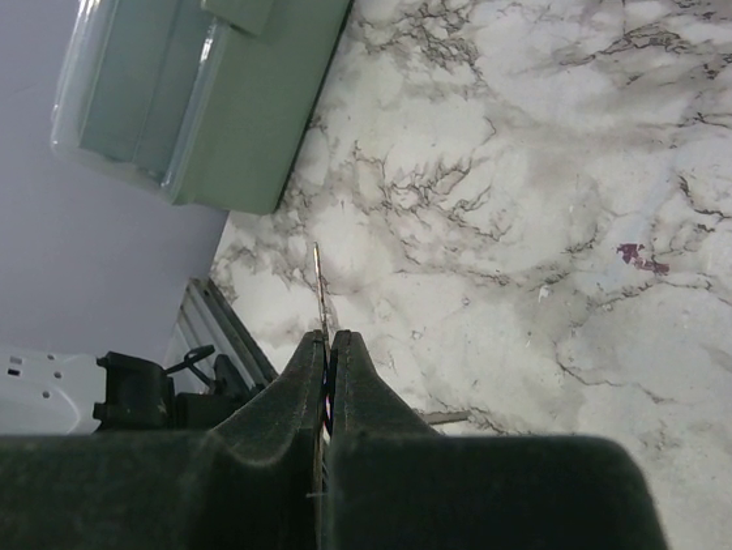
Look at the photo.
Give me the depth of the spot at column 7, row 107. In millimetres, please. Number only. 561
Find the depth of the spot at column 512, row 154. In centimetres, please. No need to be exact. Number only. 30
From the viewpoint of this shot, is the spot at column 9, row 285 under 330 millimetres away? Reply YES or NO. NO
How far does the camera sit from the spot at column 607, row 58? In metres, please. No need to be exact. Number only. 0.26
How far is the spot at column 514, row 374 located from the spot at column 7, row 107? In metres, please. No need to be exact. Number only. 0.61
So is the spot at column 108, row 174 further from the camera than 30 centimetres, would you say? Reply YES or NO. YES
